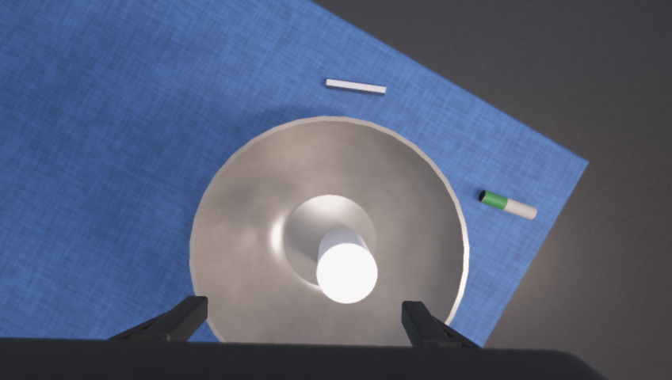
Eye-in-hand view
50cm: is the bowl located at column 289, row 221 farther than that from the camera? Return a boolean.
false
40cm: is the cylinder located at column 345, row 266 farther than that from the camera? Return a boolean.
false
13cm: is pixel column 273, row 194 farther than that from the camera? Return a boolean.
true
62cm: is the battery located at column 507, row 204 farther than that from the camera? Return a boolean.
false
300cm: is pixel column 625, row 63 farther than that from the camera? Return a boolean.
false
200cm: is pixel column 538, row 290 farther than that from the camera? Return a boolean.
false
